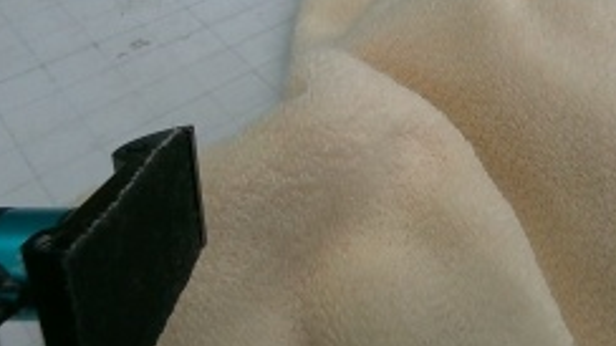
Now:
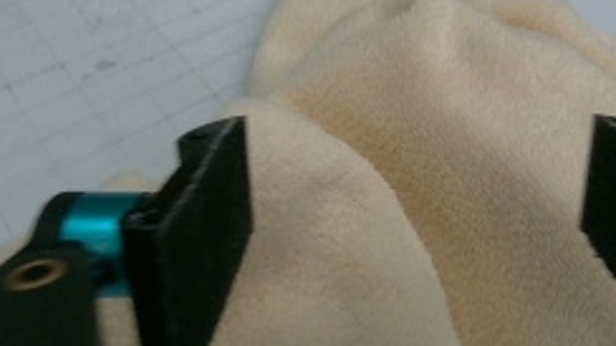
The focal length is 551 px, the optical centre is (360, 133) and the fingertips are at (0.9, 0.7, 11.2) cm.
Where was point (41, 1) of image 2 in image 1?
out of view
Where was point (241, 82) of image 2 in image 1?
[279, 57]
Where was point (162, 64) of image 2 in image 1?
[197, 42]
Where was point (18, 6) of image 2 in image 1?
out of view
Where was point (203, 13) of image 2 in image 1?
out of view
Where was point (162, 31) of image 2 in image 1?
[194, 10]
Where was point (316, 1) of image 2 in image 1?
out of view
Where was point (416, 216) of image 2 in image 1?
[492, 167]
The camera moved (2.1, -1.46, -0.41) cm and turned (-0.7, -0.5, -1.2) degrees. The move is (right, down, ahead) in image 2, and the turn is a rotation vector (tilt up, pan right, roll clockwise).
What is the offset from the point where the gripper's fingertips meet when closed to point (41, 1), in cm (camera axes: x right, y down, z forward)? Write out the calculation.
Same point in image 1: out of view, so can't triangulate
Depth by eye ≈ 28.4 cm
Right of the camera ≈ -16.6 cm
Down from the camera ≈ -6.9 cm
Offset = (right, down, depth) - fingertips = (-16.6, -6.9, 28.4) - (0.9, 0.7, 11.2) = (-17.5, -7.6, 17.2) cm
Between the fingers? no
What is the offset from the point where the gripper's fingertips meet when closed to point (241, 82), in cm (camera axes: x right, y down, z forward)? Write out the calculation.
Same point in image 1: (279, 57)
Lens distortion: small
With the camera's turn undone = (279, 57) rotated by (0.7, 0.5, 1.2) degrees = (285, 49)
Parallax in x = 285 - 241 = 44 px
Pixels from centre = 285 - 360 = -75 px
Depth = (focal length × move right - pixels from centre × move ahead) / parallax = (551 × 2.1 - (-75) × (-0.41)) / 44 = (1157.1 - 30.75) / 44 = 1126.35 / 44 = 25.6 cm
Right of the camera = (x - centre x) × depth / focal length = (241 - 360) × 25.6 / 551 = -5.5 cm
Down from the camera = (y - centre y) × depth / focal length = (82 - 133) × 25.6 / 551 = -2.4 cm
Offset = (right, down, depth) - fingertips = (-5.5, -2.4, 25.6) - (0.9, 0.7, 11.2) = (-6.4, -3.1, 14.4) cm
Between the fingers? no
